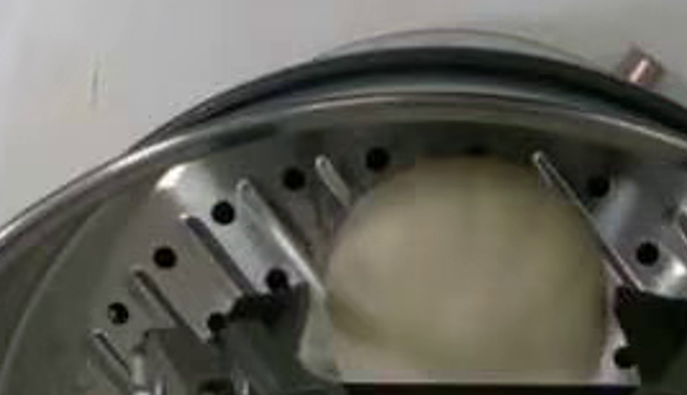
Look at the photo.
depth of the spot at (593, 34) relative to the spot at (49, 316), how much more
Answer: Approx. 0.102 metres
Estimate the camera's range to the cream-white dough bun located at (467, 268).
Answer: Approx. 0.207 metres
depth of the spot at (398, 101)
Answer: Approx. 0.198 metres
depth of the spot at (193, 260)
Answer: Approx. 0.257 metres
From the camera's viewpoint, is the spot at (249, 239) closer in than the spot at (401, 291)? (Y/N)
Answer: N
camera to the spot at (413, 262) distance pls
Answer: Approx. 0.211 metres
